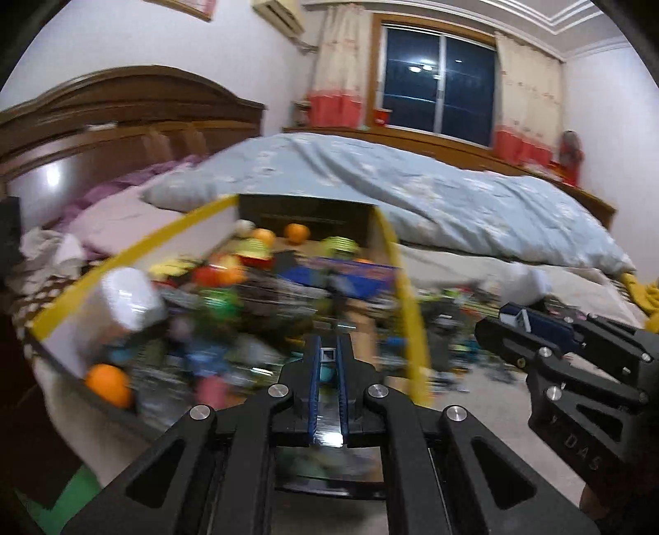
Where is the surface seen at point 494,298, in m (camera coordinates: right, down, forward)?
(0.255, 0.034, 0.331)

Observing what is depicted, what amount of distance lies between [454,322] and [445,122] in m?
2.86

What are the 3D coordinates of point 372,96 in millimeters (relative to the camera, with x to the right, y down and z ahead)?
(456, -1926, 2182)

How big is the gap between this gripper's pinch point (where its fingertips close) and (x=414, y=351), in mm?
59

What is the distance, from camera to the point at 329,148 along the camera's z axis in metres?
0.79

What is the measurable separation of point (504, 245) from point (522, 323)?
21.16 inches

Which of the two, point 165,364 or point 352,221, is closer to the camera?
point 165,364

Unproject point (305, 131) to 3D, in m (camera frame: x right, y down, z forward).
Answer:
(-0.241, -1.461, 2.236)

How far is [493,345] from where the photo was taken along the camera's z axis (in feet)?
0.38

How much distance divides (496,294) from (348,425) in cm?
35.9

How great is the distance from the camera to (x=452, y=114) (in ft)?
7.03

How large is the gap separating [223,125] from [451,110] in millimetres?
2374

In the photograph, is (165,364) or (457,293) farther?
(457,293)

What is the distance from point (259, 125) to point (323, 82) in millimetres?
966

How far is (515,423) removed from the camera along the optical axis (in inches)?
6.74

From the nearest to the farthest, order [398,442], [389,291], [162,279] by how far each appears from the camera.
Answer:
[398,442], [389,291], [162,279]

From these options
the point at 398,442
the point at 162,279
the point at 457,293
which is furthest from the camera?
the point at 457,293

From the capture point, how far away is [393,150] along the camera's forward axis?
0.85 meters

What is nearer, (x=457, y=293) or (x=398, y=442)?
(x=398, y=442)

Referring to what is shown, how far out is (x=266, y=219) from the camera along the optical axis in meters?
0.53

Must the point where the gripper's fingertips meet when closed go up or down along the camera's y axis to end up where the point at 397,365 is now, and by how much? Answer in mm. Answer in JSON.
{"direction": "down", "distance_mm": 22}

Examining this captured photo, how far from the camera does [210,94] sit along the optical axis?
1.06 metres

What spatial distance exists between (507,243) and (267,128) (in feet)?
6.95

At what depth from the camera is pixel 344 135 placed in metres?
2.19

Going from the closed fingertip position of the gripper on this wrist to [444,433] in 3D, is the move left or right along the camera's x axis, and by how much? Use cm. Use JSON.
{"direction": "right", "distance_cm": 3.5}

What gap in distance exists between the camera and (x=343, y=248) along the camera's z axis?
1.292 ft

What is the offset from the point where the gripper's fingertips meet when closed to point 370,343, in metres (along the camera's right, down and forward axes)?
(0.027, 0.008, 0.028)
